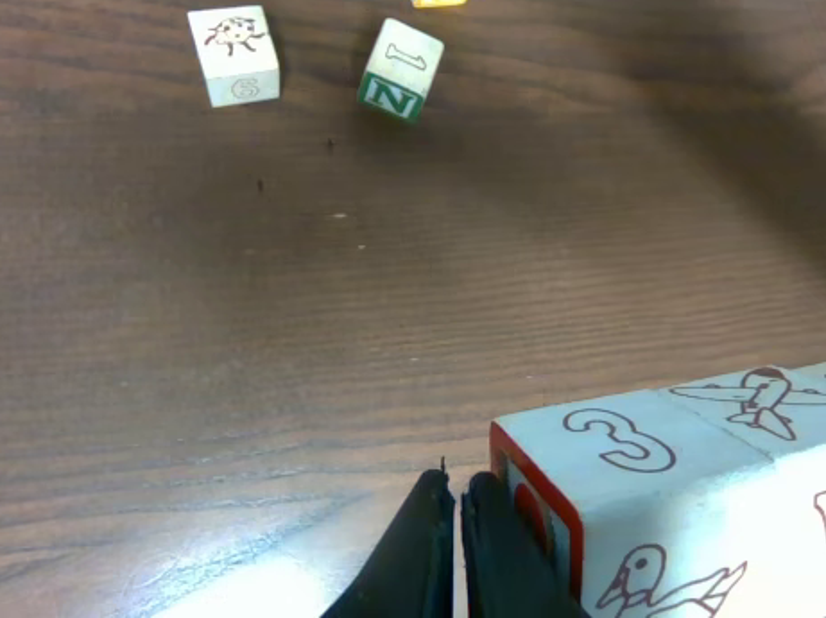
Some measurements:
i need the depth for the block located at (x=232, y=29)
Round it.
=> around 0.24 m
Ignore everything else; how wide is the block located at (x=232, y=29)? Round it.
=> around 0.03 m
